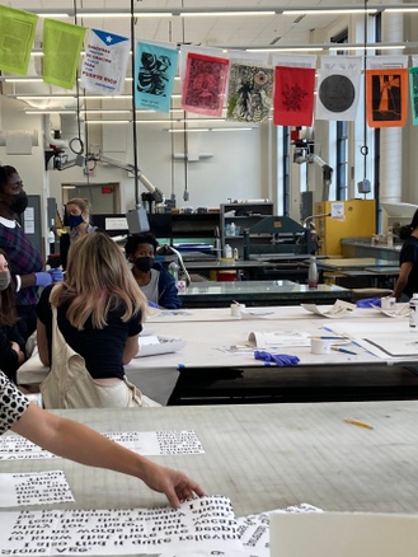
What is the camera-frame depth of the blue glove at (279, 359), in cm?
374.8
